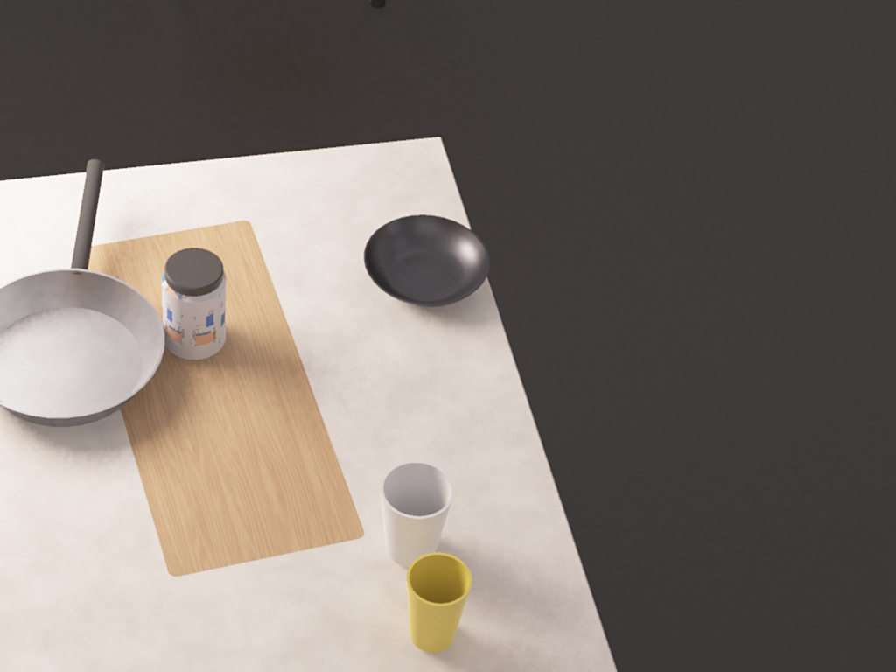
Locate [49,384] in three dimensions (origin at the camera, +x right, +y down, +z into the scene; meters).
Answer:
(-0.476, 0.058, 2.742)

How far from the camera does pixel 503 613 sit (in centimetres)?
257.4

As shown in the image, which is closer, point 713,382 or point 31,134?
point 713,382

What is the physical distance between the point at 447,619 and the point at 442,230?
644 millimetres

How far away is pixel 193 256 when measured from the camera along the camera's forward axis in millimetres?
2730

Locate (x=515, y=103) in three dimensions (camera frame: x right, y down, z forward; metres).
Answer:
(0.124, -0.424, 4.194)

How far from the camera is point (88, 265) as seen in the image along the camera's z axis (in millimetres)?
2833

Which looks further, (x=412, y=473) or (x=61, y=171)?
(x=61, y=171)

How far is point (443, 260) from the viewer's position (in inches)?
115.46

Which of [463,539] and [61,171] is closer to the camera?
[463,539]

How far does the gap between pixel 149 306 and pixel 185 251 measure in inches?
3.79

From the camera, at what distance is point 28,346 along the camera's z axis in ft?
9.121

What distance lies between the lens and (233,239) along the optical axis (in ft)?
9.625

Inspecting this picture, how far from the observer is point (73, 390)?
2.738 m

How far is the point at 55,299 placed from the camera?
9.258 feet

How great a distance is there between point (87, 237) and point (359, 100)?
4.555 ft

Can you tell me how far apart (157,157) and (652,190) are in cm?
87.5
